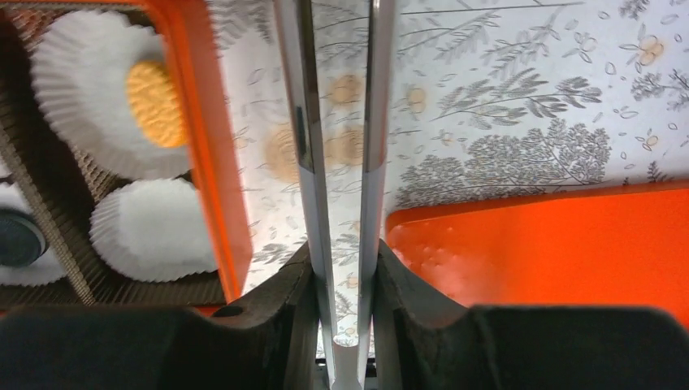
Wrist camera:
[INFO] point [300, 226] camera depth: 27.5 centimeters.
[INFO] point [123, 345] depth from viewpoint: 3.2 centimeters.
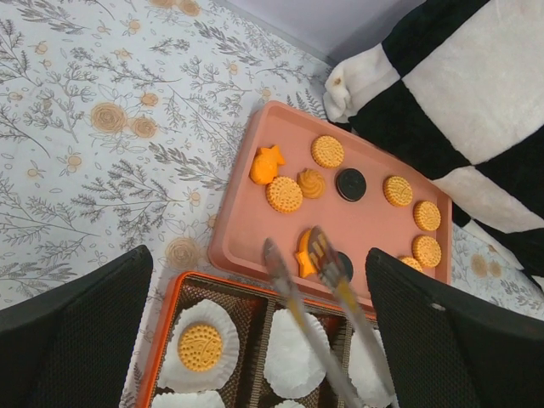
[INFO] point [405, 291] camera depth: 10.9 centimeters.
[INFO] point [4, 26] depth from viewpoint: 40.3 centimeters.
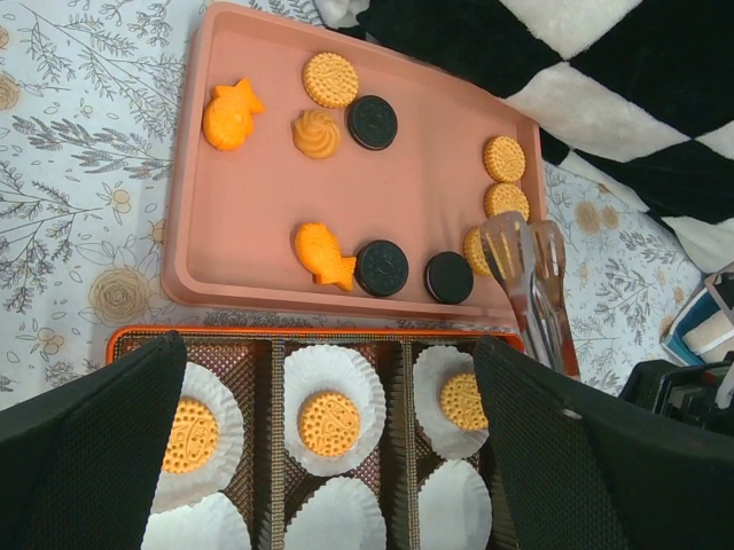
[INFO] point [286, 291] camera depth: 34.6 centimeters.
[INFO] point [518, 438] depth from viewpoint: 11.5 centimeters.
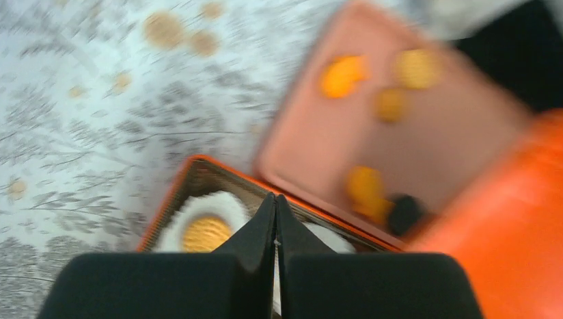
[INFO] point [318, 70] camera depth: 31.8 centimeters.
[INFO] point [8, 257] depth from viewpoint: 25.1 centimeters.
